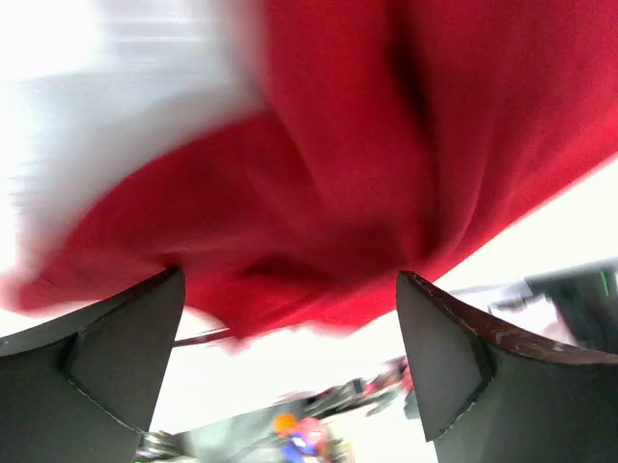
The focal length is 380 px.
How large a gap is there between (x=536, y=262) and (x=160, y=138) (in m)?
0.315

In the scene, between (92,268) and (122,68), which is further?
(92,268)

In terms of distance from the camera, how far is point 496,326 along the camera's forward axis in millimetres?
88

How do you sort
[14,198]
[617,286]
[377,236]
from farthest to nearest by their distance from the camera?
[617,286], [377,236], [14,198]

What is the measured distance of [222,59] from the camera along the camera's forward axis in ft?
0.272

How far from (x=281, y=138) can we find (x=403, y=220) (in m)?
0.070

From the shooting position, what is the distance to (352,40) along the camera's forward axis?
0.085 meters

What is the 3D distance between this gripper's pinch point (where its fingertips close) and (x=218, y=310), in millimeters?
54

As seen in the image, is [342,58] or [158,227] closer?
[342,58]

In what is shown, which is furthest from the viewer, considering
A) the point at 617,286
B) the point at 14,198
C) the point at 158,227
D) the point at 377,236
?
the point at 617,286

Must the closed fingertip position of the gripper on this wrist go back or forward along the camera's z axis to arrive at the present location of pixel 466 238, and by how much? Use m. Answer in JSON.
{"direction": "forward", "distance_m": 0.027}

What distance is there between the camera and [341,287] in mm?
182

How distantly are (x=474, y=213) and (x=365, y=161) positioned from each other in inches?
2.58

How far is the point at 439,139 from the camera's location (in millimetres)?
118

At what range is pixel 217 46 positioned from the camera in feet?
0.263

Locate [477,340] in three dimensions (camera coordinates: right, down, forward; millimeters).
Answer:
(37, 22, 79)

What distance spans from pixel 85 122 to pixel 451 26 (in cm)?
8.8

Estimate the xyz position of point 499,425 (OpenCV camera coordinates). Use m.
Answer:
(0.037, 0.036, 0.070)

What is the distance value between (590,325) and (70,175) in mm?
467

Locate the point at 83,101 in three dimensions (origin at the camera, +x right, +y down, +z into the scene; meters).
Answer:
(-0.048, -0.030, 0.083)

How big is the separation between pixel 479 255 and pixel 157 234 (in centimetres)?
20.6

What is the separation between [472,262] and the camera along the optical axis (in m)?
0.261

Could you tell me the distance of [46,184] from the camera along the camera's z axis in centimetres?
10.2

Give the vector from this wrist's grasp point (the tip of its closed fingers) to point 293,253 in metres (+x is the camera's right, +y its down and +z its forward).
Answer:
(0.002, -0.009, 0.009)

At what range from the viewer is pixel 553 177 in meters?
0.154

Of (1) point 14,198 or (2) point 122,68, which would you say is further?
(1) point 14,198

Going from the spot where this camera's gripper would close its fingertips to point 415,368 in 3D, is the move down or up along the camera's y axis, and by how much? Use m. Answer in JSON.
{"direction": "down", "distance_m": 0.027}
